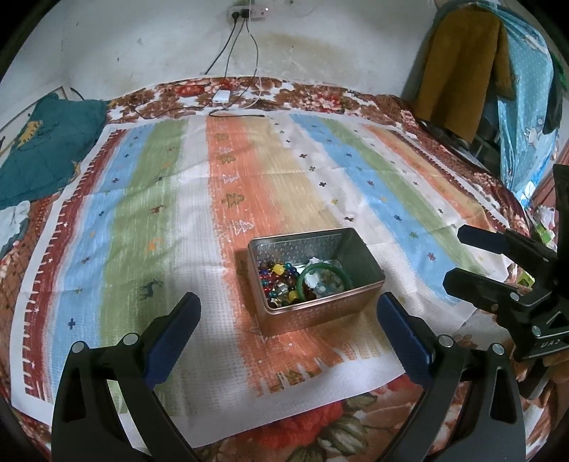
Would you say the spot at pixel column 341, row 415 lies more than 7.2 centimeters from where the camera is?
yes

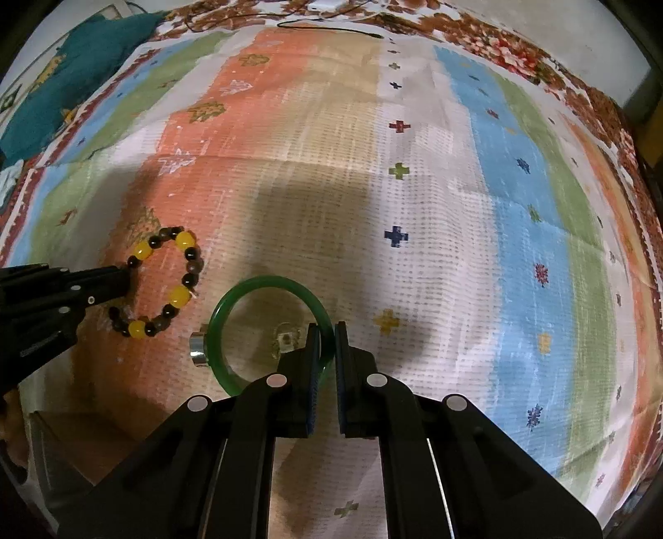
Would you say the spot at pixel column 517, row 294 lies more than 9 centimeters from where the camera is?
yes

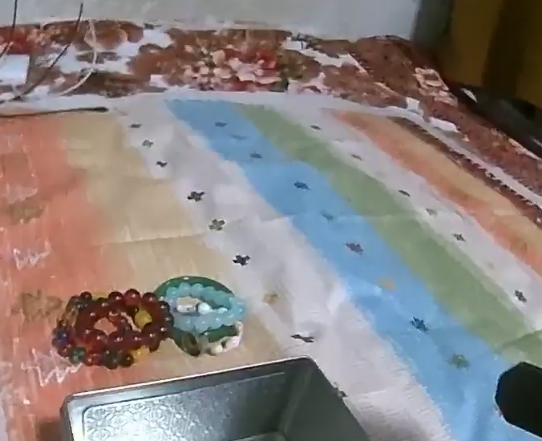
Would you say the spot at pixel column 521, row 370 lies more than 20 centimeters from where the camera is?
no

